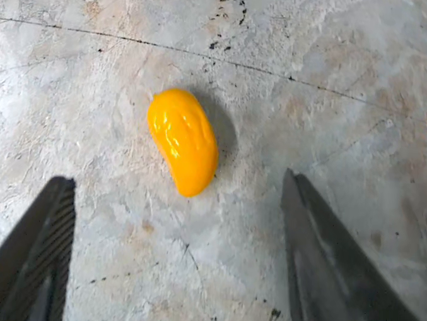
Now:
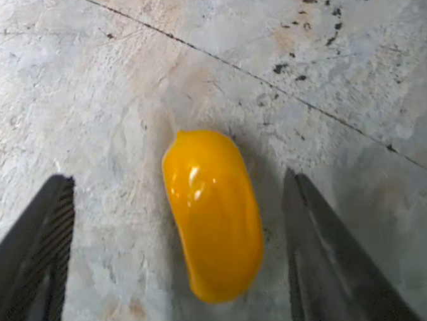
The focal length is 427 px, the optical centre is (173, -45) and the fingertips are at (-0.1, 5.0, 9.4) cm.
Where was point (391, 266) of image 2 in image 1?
[306, 152]
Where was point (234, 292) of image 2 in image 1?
[204, 184]
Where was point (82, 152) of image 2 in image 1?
[93, 131]
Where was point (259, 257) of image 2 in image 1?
[216, 156]
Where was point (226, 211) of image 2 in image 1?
[190, 129]
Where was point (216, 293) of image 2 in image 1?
[193, 188]
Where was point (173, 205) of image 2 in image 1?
[158, 145]
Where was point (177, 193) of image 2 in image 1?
[158, 127]
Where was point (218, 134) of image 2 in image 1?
[180, 91]
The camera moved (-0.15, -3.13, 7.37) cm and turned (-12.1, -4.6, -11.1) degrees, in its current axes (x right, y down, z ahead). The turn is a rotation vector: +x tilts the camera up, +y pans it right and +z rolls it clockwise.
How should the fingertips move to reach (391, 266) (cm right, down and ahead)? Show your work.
In image 1: (306, 152)
Lens distortion: small
Without the rotation = (306, 152) rotated by (12.1, 4.6, 11.1) degrees = (302, 78)
Shift in y = 78 − 266 = -188 px
Pixels from centre = 78 − (-45) = 123 px
Depth = (focal length × move down − pixels from centre × move ahead) ÷ shift = (427 × (-3.13) − 123 × 7.37) ÷ (-188) = (-1336.51 − 906.51) ÷ (-188) = -2243.02 ÷ (-188) = 11.9 cm
Right of the camera ≈ 6.0 cm
Down from the camera ≈ 8.1 cm
From the fingertips = (right, down, depth) − fingertips = (6.0, 8.1, 11.9) − (-0.1, 5.0, 9.4) = (6.1, 3.1, 2.5) cm
Between the fingers? no
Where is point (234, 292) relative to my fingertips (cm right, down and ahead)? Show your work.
In image 1: (204, 184)
Lens distortion: small
Without the rotation = (204, 184) rotated by (12.1, 4.6, 11.1) degrees = (202, 84)
Shift in y = 84 − 292 = -208 px
Pixels from centre = 84 − (-45) = 129 px
Depth = (focal length × move down − pixels from centre × move ahead) ÷ shift = (427 × (-3.13) − 129 × 7.37) ÷ (-208) = (-1336.51 − 950.73) ÷ (-208) = -2287.24 ÷ (-208) = 11.0 cm
Right of the camera ≈ 1.5 cm
Down from the camera ≈ 8.2 cm
From the fingertips = (right, down, depth) − fingertips = (1.5, 8.2, 11.0) − (-0.1, 5.0, 9.4) = (1.6, 3.2, 1.6) cm
Between the fingers? no
